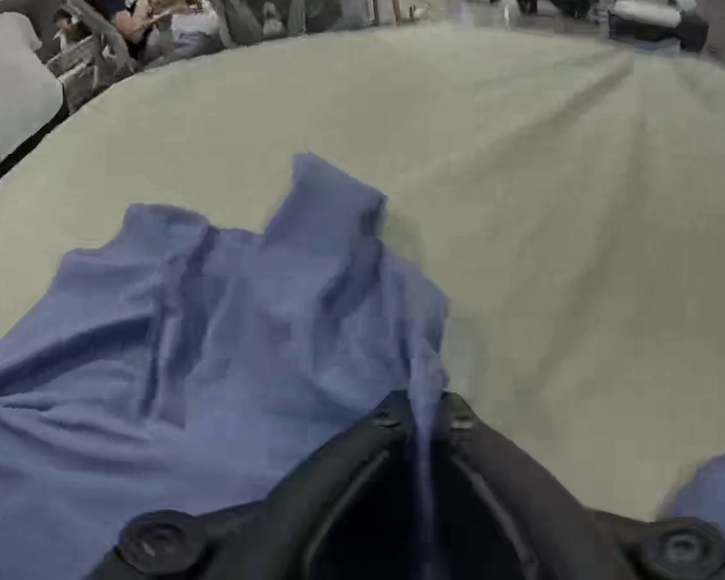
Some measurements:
> does the surface at (165, 336) sit closer to the lens than the surface at (606, 94) does
yep
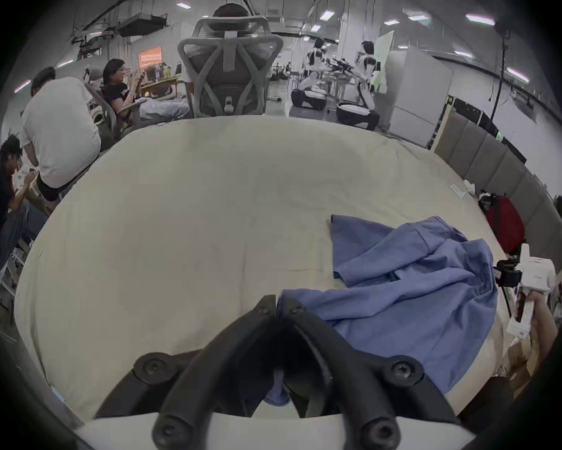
> does the surface at (183, 251) sit closer to the lens than the surface at (160, 202) does
yep
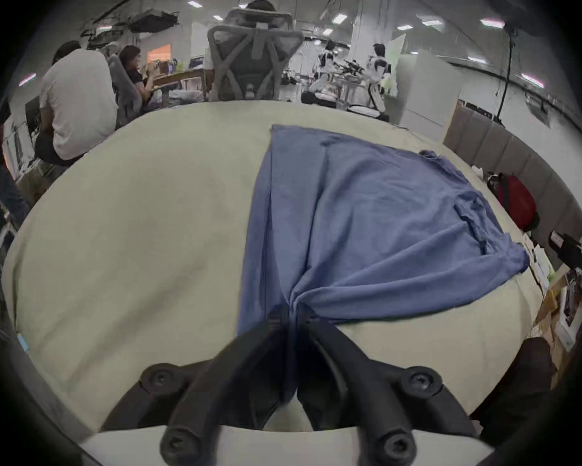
> does the surface at (322, 97) sit closer to the lens than the surface at (342, 113) does
nope
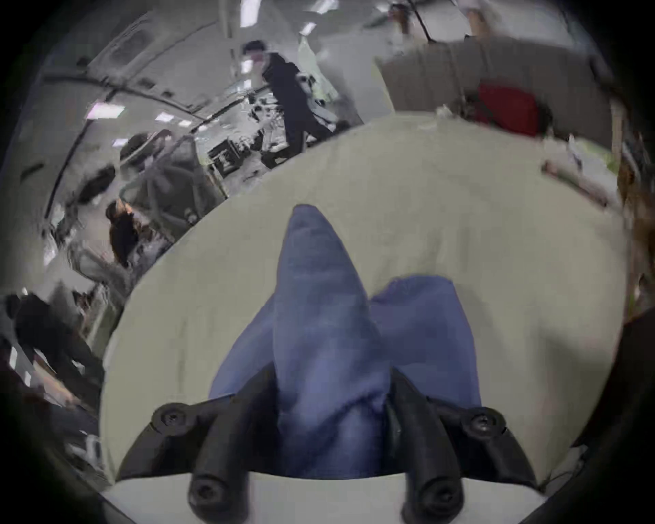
> does the surface at (255, 252) sit closer to the lens than the surface at (490, 261) does
nope
